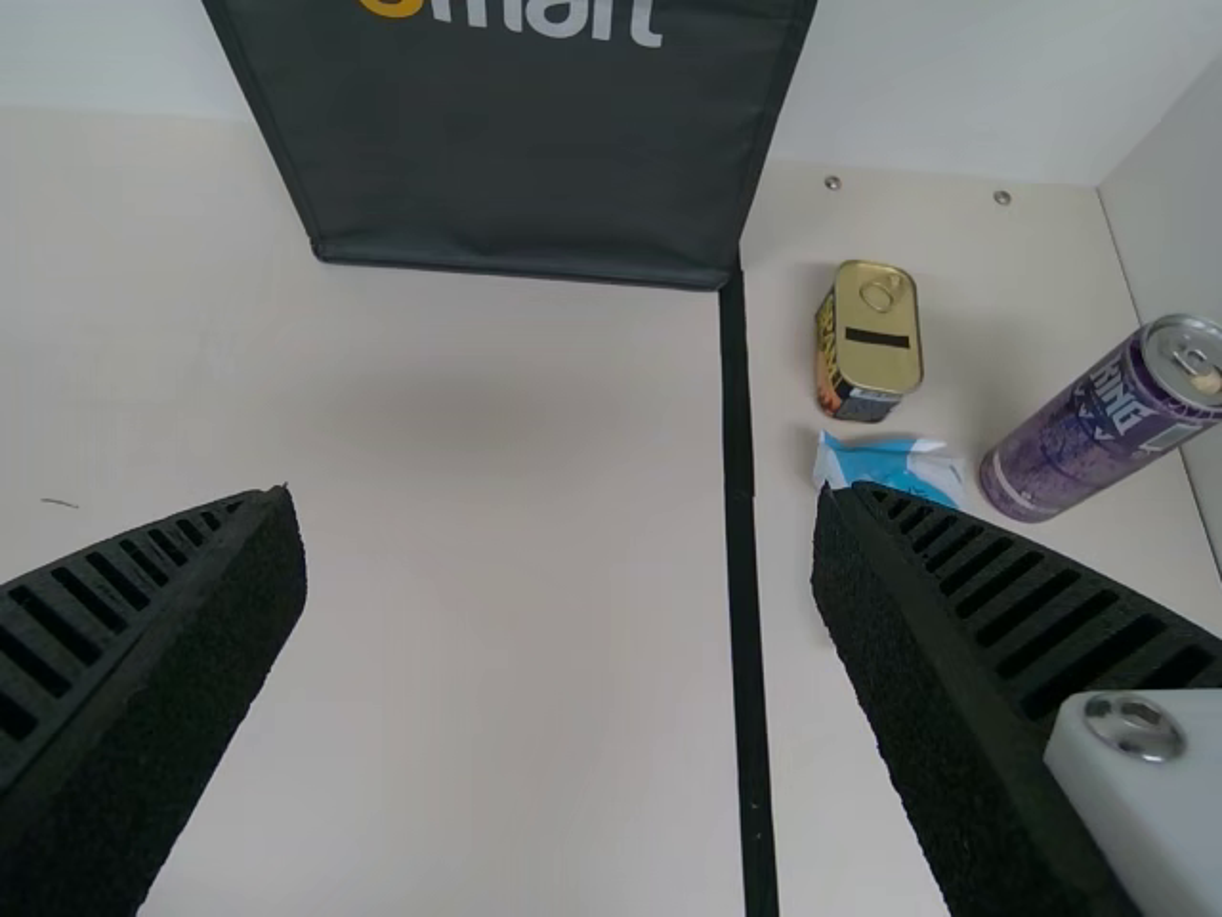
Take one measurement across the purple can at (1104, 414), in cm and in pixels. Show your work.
True size ≈ 5.7 cm
Endpoints: (1081, 374), (1136, 470)
Size in the image = sqrt((1136 - 1081)^2 + (470 - 374)^2) = 111 px
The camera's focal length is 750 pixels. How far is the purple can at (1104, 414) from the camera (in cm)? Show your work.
Distance = focal length * true size / size in the image = 750 * 5.7 / 111 = 38.5 cm
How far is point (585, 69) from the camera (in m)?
0.385
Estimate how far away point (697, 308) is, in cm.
53.1
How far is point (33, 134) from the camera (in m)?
0.555
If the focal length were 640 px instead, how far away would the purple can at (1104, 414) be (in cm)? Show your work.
Distance = focal length * true size / size in the image = 640 * 5.7 / 111 = 32.9 cm
